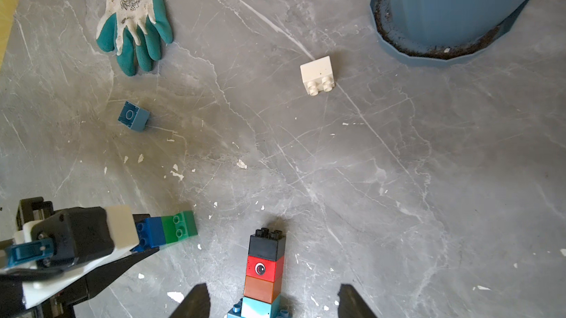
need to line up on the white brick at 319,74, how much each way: right by 2.0 inches; up by 2.2 inches
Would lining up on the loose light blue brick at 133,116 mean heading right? no
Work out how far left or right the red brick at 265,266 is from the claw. left by 0.2 inches
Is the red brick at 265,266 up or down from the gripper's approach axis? down
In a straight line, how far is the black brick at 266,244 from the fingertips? approximately 5.9 inches
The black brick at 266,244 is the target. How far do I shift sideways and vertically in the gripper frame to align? left by 0.1 inches; down by 3.5 inches
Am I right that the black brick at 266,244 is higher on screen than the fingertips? yes
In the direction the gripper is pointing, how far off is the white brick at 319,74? approximately 7.9 inches
